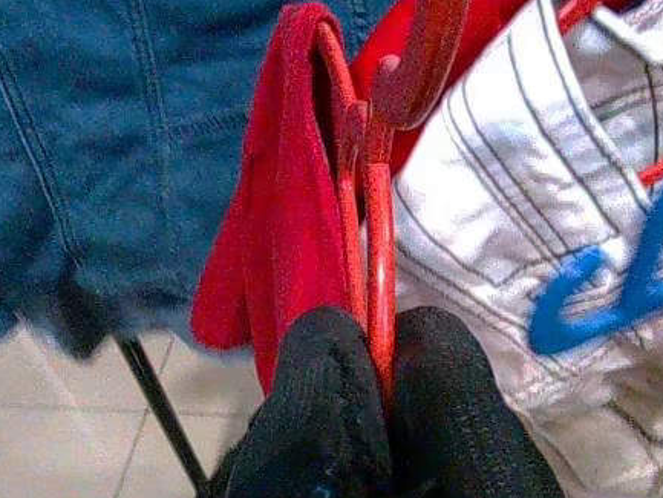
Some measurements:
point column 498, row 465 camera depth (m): 0.061
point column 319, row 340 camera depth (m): 0.077
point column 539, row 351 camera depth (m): 0.188
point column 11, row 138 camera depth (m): 0.354
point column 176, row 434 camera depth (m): 0.742
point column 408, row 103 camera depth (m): 0.075
